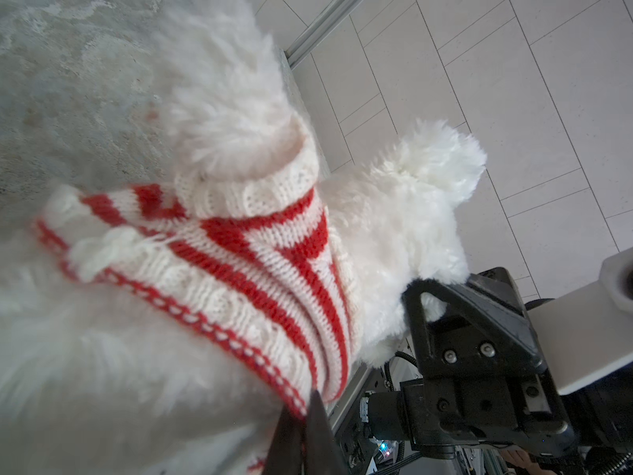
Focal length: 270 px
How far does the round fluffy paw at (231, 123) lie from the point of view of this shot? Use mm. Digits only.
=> 64
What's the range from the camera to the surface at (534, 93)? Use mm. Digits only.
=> 558
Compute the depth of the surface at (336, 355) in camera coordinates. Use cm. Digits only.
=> 9.4
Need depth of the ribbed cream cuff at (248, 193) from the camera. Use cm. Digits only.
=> 6.6
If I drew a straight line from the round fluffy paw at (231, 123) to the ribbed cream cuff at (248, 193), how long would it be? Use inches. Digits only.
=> 0.6
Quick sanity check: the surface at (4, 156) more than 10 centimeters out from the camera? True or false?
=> true
